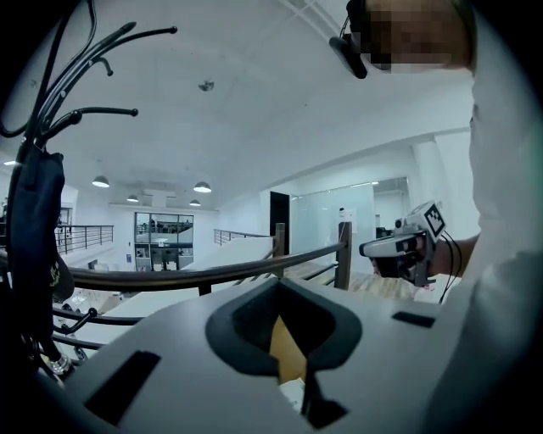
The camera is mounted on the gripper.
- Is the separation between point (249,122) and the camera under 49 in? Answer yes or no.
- No.
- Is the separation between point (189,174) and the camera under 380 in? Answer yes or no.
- Yes.
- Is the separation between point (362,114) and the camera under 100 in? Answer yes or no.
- Yes.
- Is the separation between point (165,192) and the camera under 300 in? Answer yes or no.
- Yes.
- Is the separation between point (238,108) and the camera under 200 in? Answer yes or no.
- Yes.
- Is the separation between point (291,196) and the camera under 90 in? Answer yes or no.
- No.
